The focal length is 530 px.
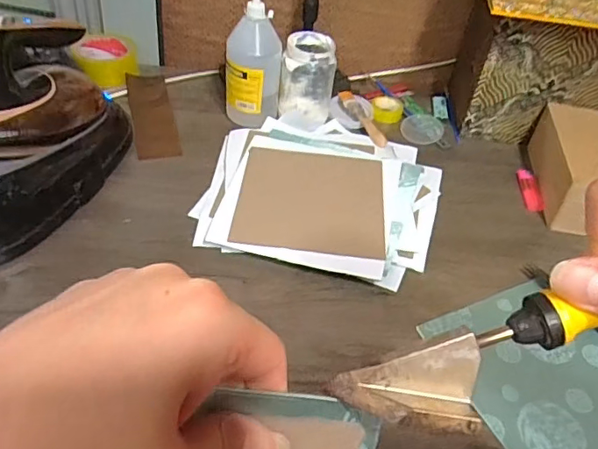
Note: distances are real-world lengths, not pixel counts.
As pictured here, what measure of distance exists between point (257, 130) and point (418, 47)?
329 millimetres

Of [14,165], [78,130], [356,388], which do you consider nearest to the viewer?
[356,388]

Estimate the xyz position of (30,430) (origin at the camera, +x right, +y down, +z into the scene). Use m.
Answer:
(-0.063, 0.048, 0.125)

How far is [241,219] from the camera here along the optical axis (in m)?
0.635

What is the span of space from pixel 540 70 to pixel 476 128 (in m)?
0.120

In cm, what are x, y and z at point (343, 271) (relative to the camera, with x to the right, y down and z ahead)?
(4.9, 5.2, 59.2)

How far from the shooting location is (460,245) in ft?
2.242

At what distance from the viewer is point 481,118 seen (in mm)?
808

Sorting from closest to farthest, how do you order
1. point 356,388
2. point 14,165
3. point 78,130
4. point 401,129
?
point 356,388 → point 14,165 → point 78,130 → point 401,129

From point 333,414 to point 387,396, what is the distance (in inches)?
0.90

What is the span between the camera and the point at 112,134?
0.681 metres

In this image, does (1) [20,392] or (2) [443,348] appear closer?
(1) [20,392]

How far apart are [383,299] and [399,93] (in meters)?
0.460

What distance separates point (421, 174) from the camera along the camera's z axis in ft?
2.409

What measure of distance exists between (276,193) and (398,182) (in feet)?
0.537

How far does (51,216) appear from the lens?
0.589 meters

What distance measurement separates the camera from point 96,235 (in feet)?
2.003

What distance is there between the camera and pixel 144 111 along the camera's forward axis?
31.09 inches

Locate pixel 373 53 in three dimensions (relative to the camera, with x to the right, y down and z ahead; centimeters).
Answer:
(12.7, -29.2, 91.0)

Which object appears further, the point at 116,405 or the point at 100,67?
the point at 100,67

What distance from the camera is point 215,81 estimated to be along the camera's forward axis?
2.872 ft

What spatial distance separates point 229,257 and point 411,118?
395 mm
